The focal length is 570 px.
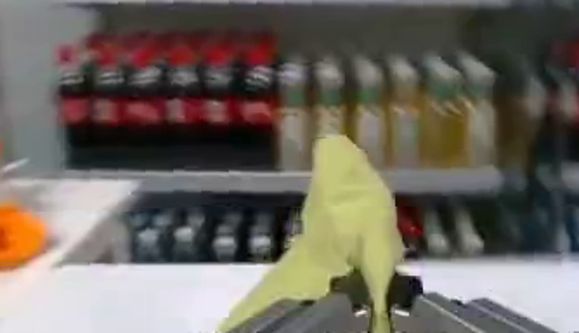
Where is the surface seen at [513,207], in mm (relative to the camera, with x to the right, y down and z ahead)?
(424, 77, 1047)

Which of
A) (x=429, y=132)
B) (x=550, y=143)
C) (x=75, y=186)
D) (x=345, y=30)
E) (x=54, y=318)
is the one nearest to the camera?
(x=54, y=318)

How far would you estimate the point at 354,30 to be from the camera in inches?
52.71

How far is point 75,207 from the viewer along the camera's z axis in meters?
0.794

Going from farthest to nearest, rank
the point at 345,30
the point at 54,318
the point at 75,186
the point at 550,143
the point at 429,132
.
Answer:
the point at 345,30, the point at 429,132, the point at 550,143, the point at 75,186, the point at 54,318

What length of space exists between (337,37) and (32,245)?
2.902 feet

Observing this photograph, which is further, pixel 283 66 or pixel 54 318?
pixel 283 66

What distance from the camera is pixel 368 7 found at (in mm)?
1323

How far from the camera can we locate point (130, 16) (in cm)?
139.1

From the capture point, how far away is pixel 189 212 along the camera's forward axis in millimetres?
1282

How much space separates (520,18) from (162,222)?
2.684 ft

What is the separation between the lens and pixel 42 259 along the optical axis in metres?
0.645

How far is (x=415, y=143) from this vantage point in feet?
3.607

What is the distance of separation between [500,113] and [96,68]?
78.4 cm

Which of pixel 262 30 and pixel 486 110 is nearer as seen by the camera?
pixel 486 110

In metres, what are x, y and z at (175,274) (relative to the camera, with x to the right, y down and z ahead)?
(-0.112, 0.109, 0.594)

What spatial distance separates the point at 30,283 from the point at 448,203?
0.951m

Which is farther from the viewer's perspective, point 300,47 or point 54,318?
point 300,47

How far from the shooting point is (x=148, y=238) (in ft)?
3.860

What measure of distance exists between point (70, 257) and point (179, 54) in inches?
22.32

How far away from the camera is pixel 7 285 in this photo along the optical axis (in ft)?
1.919

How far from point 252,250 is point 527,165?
1.826 feet

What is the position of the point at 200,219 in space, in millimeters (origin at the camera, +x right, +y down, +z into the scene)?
(-187, 112, 1253)
